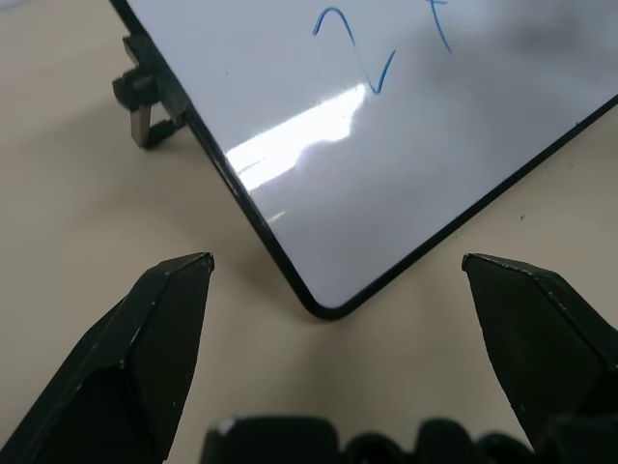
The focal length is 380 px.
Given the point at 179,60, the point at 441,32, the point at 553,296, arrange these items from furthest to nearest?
the point at 441,32, the point at 179,60, the point at 553,296

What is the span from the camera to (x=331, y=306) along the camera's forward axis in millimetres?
148

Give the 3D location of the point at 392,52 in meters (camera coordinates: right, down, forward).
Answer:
(0.038, -0.082, 0.171)

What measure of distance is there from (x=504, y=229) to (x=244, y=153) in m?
0.126

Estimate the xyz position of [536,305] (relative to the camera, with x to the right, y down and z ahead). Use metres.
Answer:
(0.044, 0.014, 0.073)

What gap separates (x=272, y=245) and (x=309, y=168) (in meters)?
0.035

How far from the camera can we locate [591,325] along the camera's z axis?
6.4cm

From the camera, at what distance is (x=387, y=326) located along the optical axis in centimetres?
15.8

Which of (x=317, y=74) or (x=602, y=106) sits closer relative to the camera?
(x=317, y=74)

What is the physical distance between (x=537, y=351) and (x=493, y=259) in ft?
0.085

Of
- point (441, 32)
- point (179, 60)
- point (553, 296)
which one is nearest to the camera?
point (553, 296)

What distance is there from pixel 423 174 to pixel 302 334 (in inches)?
3.43

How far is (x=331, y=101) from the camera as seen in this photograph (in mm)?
160

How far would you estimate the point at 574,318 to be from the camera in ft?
0.215

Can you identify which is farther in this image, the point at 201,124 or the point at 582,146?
the point at 582,146

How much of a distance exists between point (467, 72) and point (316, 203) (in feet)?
0.338

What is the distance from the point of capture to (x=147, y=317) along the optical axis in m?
0.065

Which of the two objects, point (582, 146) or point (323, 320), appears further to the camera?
point (582, 146)

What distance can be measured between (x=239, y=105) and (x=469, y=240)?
0.390 ft

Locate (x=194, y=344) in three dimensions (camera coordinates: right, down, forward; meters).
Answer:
(-0.026, 0.026, 0.088)

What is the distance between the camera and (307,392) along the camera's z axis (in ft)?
0.466

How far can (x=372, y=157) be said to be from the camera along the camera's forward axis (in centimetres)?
16.3

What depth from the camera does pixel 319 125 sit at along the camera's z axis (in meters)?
0.157
